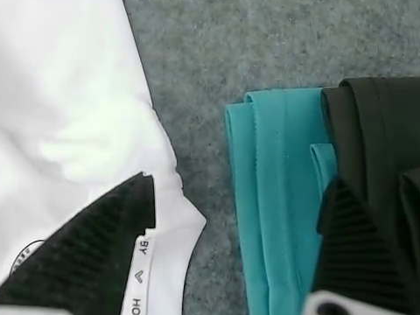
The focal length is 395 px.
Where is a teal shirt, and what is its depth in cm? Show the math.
Location: (275, 188)
Opposite edges: (274, 89), (300, 312)
Size in pixels = sqrt((300 - 274)^2 + (312 - 89)^2) = 225 px
Real size: about 10.0 cm
Depth = focal length * real size / size in pixels = 395 * 10.0 / 225 = 17.6 cm
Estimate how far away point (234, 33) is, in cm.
19.7
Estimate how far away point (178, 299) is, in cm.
17.9
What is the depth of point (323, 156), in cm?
18.1
